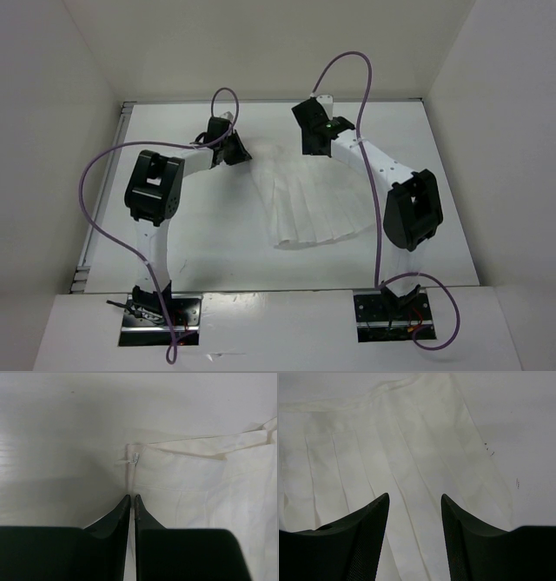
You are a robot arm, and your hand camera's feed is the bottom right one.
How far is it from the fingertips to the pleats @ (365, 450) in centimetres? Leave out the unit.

15.9

